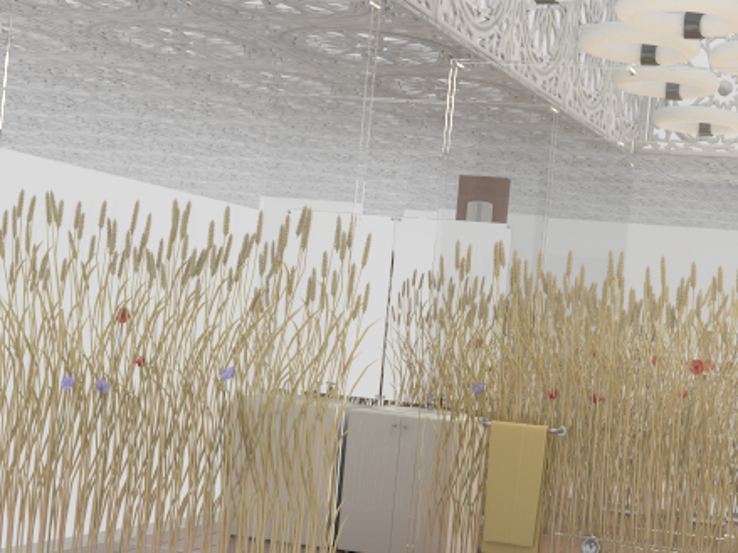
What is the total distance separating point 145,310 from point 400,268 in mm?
2519

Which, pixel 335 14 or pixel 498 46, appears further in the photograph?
pixel 498 46

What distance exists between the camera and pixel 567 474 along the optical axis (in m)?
7.04

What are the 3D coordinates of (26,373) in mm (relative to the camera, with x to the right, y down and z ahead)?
(-1515, 437, 6752)

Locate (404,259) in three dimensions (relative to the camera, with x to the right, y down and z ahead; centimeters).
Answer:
(21, -10, 876)

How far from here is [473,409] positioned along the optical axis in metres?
7.25

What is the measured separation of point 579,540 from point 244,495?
1.71 m

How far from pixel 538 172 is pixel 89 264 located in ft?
7.06

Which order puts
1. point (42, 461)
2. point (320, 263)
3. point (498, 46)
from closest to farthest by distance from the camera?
point (320, 263), point (42, 461), point (498, 46)

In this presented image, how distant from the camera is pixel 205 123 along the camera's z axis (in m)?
6.48

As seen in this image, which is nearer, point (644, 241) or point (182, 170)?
point (182, 170)

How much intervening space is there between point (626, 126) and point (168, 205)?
2.18 metres

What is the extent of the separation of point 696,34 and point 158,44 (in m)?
3.07

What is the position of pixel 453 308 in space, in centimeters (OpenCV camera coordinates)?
(41, 16, 732)

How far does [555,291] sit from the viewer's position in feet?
23.4

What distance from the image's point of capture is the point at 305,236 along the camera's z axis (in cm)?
627

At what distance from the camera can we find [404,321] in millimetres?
8735

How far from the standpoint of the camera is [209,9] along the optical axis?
6513 millimetres

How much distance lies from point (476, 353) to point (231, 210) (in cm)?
154

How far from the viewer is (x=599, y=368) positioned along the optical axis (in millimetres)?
7015

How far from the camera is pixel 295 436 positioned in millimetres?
6227

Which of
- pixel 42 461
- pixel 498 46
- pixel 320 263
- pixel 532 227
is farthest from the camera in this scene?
pixel 498 46

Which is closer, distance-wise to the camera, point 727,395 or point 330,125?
point 330,125
